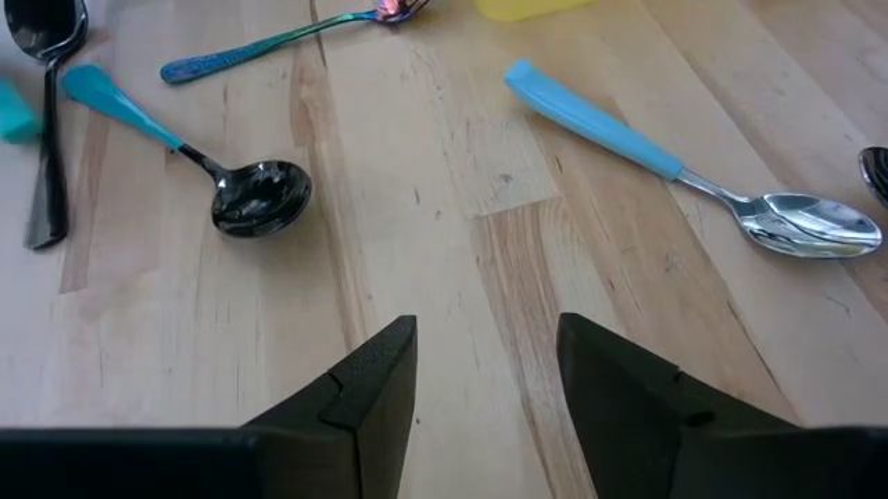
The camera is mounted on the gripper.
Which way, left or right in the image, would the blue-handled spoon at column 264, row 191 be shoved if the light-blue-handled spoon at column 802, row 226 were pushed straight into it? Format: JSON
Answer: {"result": "left"}
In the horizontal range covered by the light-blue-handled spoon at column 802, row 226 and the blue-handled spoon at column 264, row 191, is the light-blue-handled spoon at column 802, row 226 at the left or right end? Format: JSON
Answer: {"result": "right"}
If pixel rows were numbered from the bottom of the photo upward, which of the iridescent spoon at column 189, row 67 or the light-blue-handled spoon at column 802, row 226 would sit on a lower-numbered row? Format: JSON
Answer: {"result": "the light-blue-handled spoon"}
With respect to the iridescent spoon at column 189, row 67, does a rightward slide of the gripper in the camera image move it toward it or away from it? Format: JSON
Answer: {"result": "away from it"}
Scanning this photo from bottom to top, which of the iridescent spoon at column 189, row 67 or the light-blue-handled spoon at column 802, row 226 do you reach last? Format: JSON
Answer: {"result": "the iridescent spoon"}
